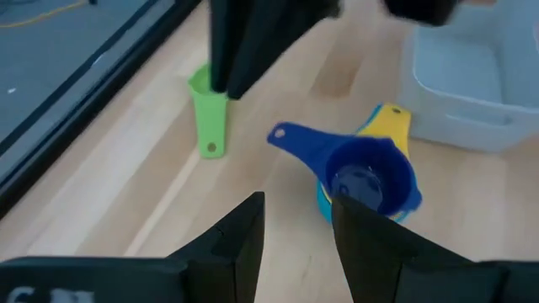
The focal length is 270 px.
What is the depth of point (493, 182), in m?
0.286
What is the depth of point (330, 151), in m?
0.227
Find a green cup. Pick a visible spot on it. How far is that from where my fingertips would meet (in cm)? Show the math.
Where the fingertips would meet: pixel (297, 201), depth: about 11.0 cm
Green cup: pixel (208, 115), depth: about 32.4 cm
Forward = object depth - fingertip depth = 32.4 - 11.0 = 21.4 cm
Right of the fingertips: about -8.5 cm
Down from the fingertips: about -6.5 cm
Straight-line distance = sqrt(forward^2 + right^2 + down^2) = sqrt(21.4^2 + (-8.5)^2 + (-6.5)^2) = 23.9 cm
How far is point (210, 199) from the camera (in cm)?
29.0
